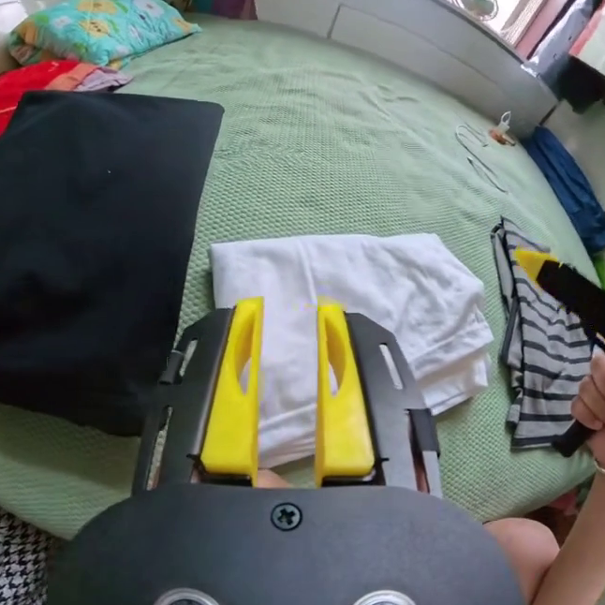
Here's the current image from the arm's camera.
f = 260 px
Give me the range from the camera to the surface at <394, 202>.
43.1 centimetres

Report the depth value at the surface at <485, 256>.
46.3 centimetres

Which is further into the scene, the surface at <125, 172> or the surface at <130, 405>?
the surface at <125, 172>

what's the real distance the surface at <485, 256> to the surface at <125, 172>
61.0 centimetres

